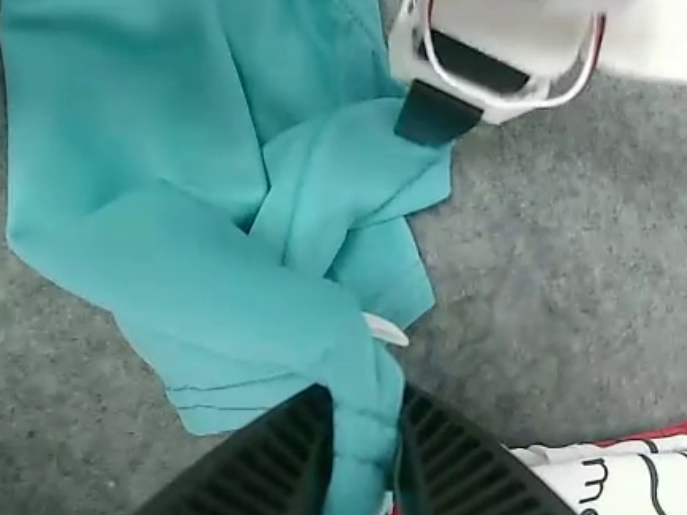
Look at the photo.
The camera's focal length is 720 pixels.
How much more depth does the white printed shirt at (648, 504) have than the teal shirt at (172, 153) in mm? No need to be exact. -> 47
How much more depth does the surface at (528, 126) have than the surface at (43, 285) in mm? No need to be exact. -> 63
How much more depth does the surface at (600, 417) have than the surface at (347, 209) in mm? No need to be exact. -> 72
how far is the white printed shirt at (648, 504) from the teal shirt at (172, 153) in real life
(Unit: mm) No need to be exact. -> 246
